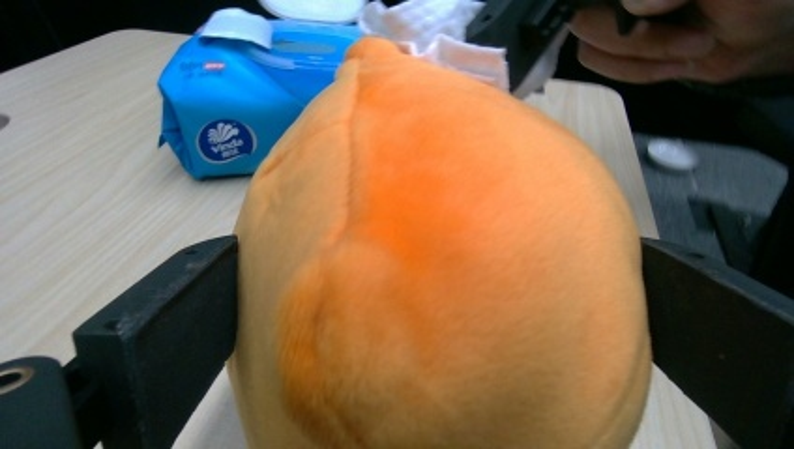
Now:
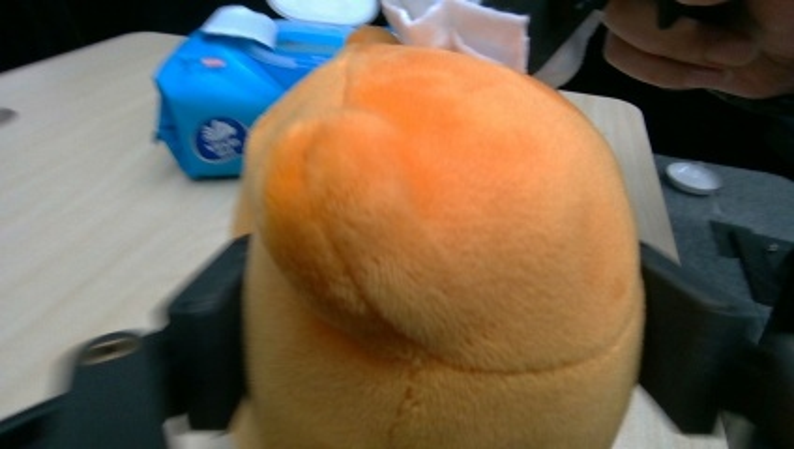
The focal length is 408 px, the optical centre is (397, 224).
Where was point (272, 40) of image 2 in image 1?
[269, 41]
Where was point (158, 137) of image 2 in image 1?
[162, 140]
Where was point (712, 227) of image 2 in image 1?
[690, 204]
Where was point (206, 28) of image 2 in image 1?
[204, 32]
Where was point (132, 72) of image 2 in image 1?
[121, 72]
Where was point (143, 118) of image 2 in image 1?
[139, 120]
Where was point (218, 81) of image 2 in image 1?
[220, 84]
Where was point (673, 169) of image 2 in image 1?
[653, 148]
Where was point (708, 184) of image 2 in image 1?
[686, 163]
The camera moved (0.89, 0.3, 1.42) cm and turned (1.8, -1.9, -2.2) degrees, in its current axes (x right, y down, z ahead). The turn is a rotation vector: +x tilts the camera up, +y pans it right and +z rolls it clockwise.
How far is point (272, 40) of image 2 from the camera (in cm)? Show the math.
In image 1: (269, 41)
Lens distortion: small
Without the rotation = (269, 41) rotated by (-1.8, 1.9, 2.2) degrees = (292, 53)
Parallax in x = 292 − 272 = 20 px
Pixels from centre = 292 − 397 = -105 px
Depth = (focal length × move right − pixels from centre × move ahead) / parallax = (408 × 0.89 − (-105) × 1.42) / 20 = (363.12 − (-149.1)) / 20 = 512.22 / 20 = 25.6 cm
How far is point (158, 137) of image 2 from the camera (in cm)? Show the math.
In image 1: (162, 140)
Lens distortion: small
Without the rotation = (162, 140) rotated by (-1.8, 1.9, 2.2) degrees = (184, 146)
Parallax in x = 184 − 158 = 26 px
Pixels from centre = 184 − 397 = -213 px
Depth = (focal length × move right − pixels from centre × move ahead) / parallax = (408 × 0.89 − (-213) × 1.42) / 26 = (363.12 − (-302.46)) / 26 = 665.58 / 26 = 25.6 cm
